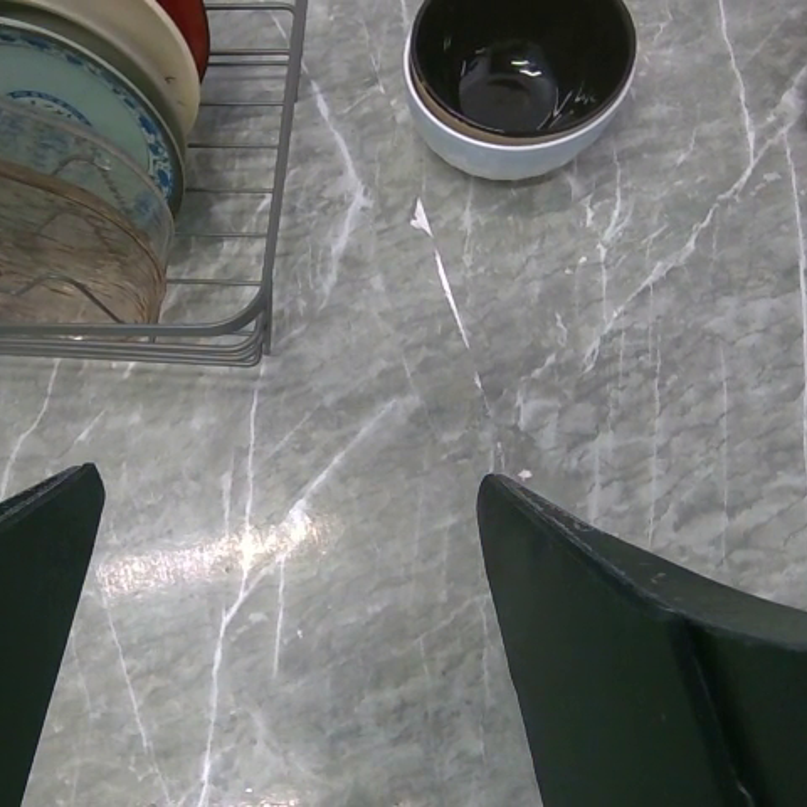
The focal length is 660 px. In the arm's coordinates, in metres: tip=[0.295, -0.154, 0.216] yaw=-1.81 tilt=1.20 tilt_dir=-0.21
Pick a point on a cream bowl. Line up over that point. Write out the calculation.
Cream bowl: pixel (490, 160)
Where the gripper would land: (331, 566)
Offset right in the image ≈ 0.084 m
Offset up in the image ≈ 0.201 m
Image right, in the arm's axes = (cos(yaw), sin(yaw)) = (cos(-1.81), sin(-1.81)) = (-0.237, -0.972)
Image up, in the arm's axes = (-sin(yaw), cos(yaw)) = (0.972, -0.237)
Move = offset right · image right + offset up · image up = 0.084 · (-0.237, -0.972) + 0.201 · (0.972, -0.237) = (0.175, -0.129) m
Goal = tip + move = (0.295, -0.154) + (0.175, -0.129) = (0.470, -0.283) m
Length of the move = √(0.175² + (-0.129)²) = 0.217 m
Already lined up (within 0.02 m)? 0.217 ≥ 0.02, so no
